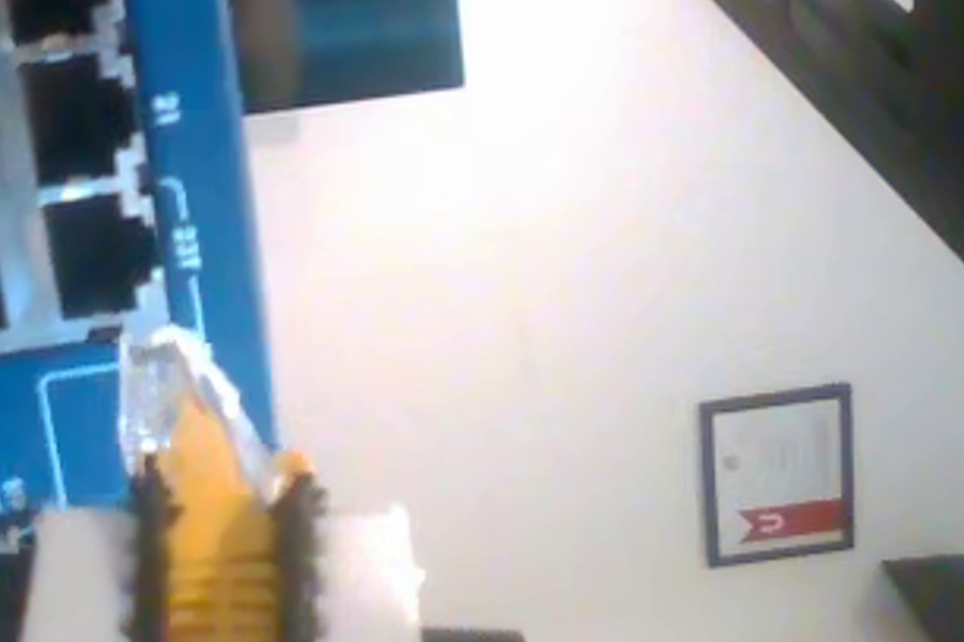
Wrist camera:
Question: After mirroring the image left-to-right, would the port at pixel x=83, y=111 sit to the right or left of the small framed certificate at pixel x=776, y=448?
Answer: Right

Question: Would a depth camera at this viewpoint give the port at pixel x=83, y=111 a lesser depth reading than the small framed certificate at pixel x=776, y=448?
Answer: Yes

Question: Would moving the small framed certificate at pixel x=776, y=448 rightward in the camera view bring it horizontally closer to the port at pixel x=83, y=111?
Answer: No

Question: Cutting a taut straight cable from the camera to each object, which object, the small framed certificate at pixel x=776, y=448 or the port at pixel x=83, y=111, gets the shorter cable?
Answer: The port

